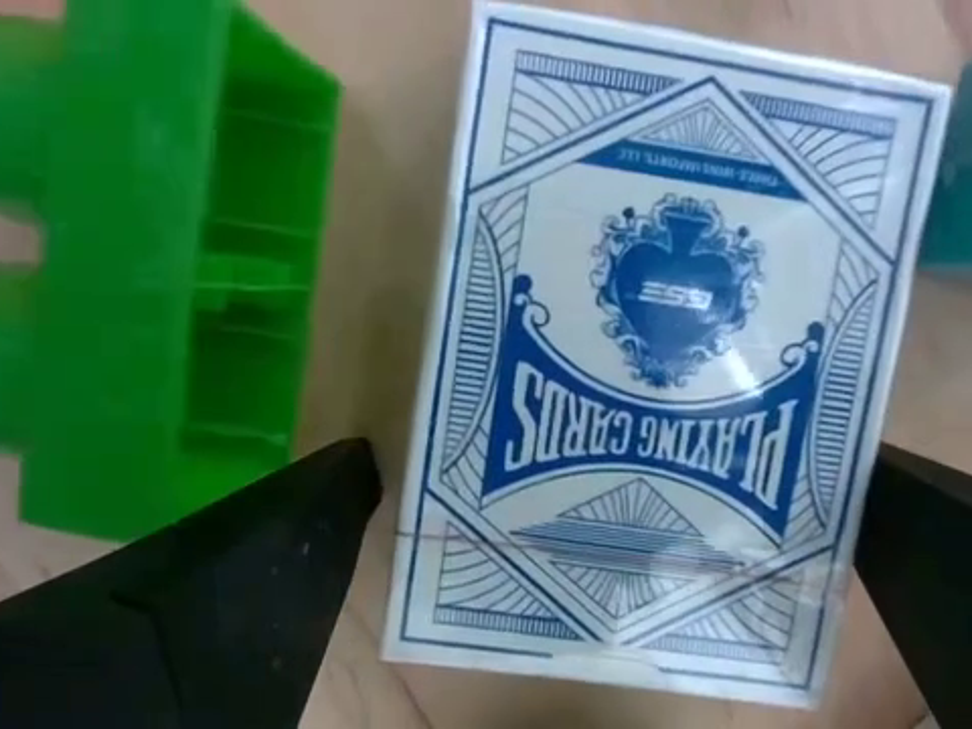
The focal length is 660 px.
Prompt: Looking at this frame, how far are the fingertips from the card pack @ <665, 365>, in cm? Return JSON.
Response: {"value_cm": 3.5}

